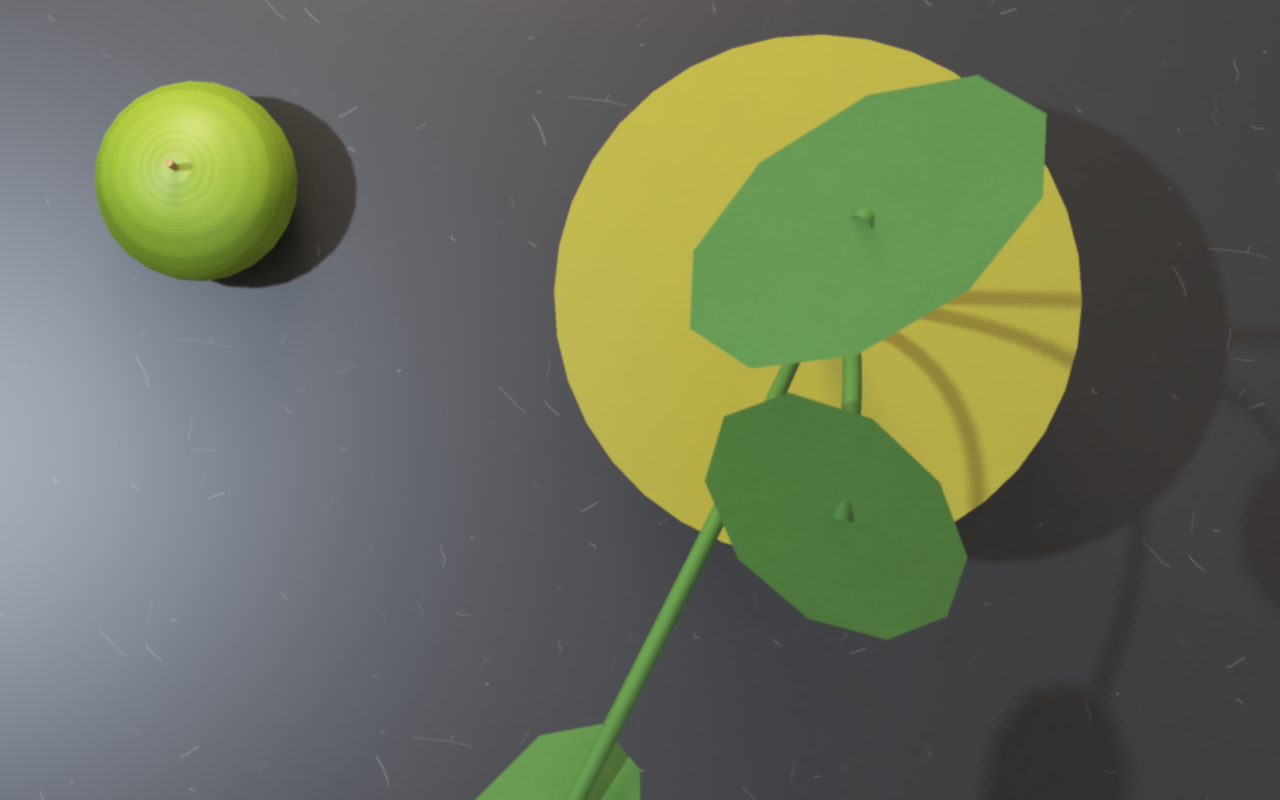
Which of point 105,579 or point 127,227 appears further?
point 105,579

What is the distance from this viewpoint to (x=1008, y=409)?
0.598 m

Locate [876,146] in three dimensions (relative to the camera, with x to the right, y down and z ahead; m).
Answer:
(0.039, -0.042, 0.352)

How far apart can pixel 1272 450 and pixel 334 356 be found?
0.325 m

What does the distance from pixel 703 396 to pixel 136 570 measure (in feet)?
0.791

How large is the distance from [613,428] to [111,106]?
0.826 feet

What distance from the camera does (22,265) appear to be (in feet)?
2.423

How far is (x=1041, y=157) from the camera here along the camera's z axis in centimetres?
34.0

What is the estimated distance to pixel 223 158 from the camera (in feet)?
2.233

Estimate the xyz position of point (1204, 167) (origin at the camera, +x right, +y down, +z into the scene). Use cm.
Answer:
(19.5, -8.0, 73.5)

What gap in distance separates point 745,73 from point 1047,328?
4.40 inches

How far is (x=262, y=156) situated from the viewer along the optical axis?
689 mm

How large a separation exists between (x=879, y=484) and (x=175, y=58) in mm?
410

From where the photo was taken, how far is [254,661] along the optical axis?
731mm

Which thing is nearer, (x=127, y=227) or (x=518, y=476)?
(x=127, y=227)

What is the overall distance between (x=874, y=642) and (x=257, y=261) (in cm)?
25.0

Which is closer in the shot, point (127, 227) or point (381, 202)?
point (127, 227)

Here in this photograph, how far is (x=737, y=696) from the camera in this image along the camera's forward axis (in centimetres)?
72.9

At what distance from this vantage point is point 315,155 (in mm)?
739

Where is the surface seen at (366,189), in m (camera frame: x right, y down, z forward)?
(-0.095, -0.073, 0.738)

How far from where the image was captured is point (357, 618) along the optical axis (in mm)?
732
